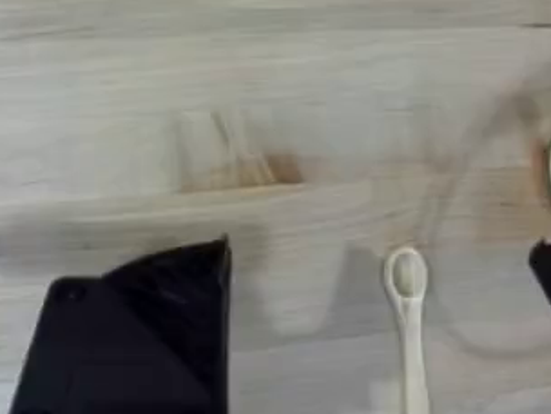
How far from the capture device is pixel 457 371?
0.401 metres

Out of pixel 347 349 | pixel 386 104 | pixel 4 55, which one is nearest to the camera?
pixel 4 55

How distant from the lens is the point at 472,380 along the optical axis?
1.322 ft

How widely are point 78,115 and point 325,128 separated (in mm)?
144

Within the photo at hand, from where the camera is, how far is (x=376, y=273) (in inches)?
15.54

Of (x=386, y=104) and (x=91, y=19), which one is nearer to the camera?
(x=91, y=19)

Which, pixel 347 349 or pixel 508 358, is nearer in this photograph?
pixel 347 349

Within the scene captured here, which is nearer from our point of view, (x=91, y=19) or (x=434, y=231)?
(x=91, y=19)

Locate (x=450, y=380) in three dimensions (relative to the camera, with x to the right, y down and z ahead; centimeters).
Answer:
(10.3, 10.3, 39.9)

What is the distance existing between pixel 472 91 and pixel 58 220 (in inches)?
10.41

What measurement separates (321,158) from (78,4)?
165mm

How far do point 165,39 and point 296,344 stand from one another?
190 mm

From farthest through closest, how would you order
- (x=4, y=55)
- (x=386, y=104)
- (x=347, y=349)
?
(x=386, y=104)
(x=347, y=349)
(x=4, y=55)

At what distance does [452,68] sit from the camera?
1.389 feet

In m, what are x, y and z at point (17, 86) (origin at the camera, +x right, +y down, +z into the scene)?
(-0.141, -0.066, 0.353)

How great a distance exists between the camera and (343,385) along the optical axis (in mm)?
381

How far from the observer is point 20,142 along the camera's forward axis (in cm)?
35.0

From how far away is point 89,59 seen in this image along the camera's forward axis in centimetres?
36.5

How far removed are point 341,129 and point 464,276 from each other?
0.383 feet

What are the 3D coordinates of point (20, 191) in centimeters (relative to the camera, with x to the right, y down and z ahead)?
(-13.7, -0.8, 34.7)

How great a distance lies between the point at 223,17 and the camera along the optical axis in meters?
0.389

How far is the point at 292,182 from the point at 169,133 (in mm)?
77

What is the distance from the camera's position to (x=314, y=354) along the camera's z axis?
1.243 ft
